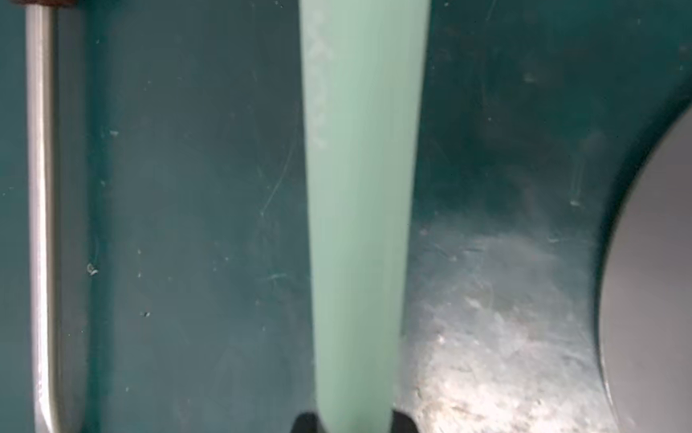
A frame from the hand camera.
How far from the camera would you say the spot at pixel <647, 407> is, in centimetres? Approximately 15.5 centimetres
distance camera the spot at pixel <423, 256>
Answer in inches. Approximately 6.7 inches
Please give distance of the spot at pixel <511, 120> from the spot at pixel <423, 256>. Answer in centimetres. Approximately 4.7 centimetres
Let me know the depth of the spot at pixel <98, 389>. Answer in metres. Approximately 0.199 metres
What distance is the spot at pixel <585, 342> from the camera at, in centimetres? Approximately 15.8 centimetres
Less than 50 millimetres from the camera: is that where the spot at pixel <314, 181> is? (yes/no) No
